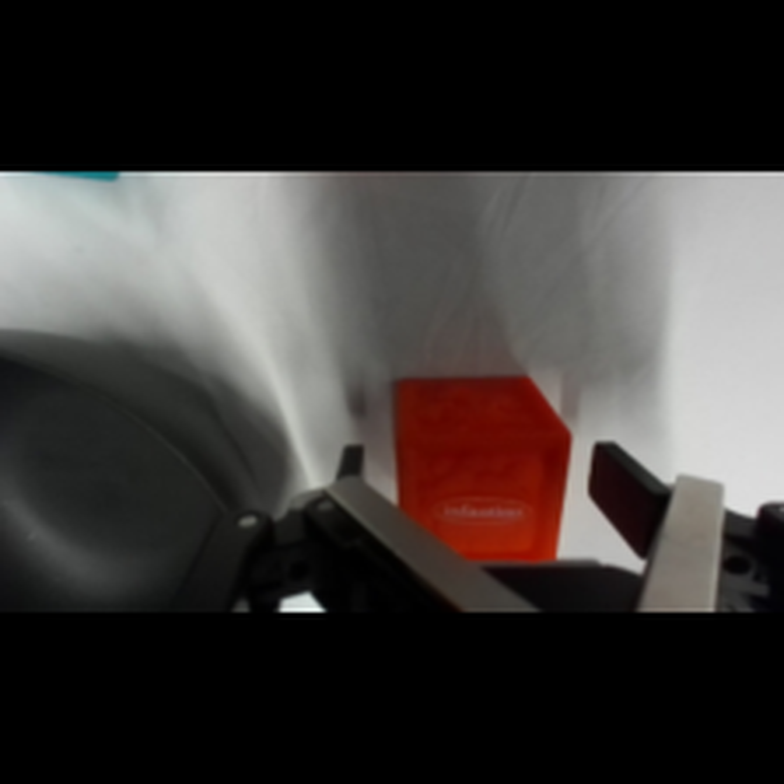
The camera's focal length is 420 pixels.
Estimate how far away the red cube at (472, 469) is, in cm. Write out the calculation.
True size ~ 5.6 cm
Opposite edges: (397, 469), (565, 469)
Size in the image = 565 - 397 = 168 px
Distance = focal length * true size / size in the image = 420 * 5.6 / 168 = 14.0 cm
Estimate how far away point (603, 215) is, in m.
0.15
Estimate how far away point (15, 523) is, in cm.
19.9
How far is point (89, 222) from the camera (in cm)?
15.8
